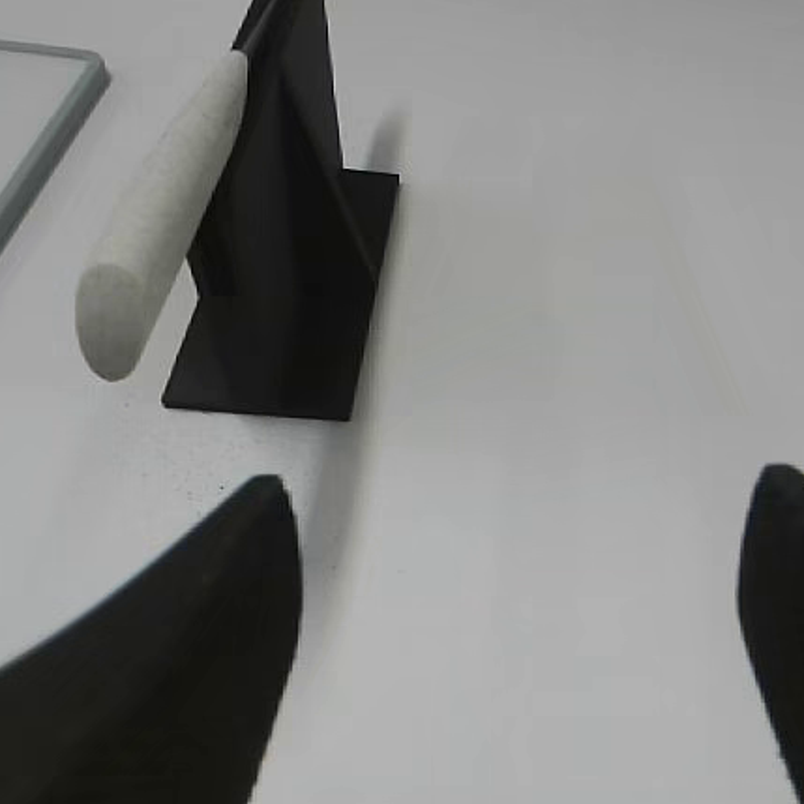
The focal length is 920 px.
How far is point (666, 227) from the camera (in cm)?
48.7
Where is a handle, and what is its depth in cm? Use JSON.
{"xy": [134, 265], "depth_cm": 24.0}
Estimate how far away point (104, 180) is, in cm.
47.5
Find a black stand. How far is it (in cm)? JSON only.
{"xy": [289, 250], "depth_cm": 38.1}
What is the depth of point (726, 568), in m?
0.36
